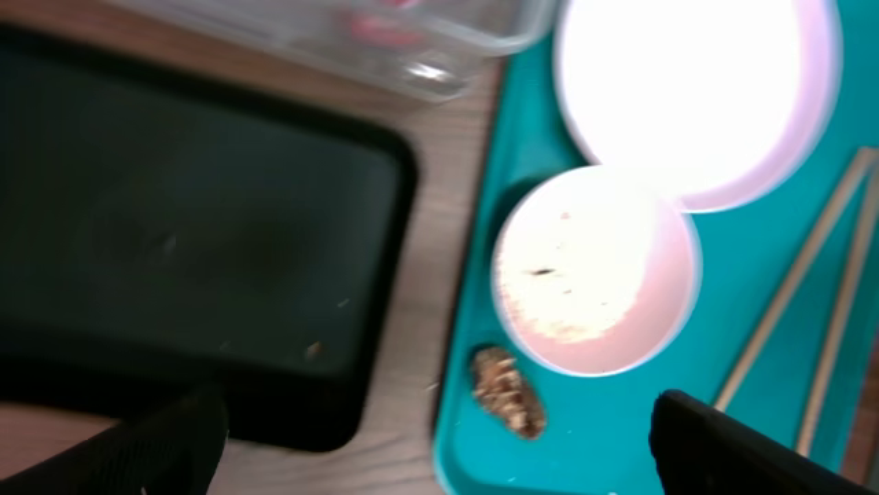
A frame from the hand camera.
If I poke the black tray at (x=206, y=200) on its left side, will it slide toward the centre of the photo?
Answer:
yes
With x increasing rightward, is the step dx from the chopstick at (x=751, y=348) to the image centre positive?
Answer:
no
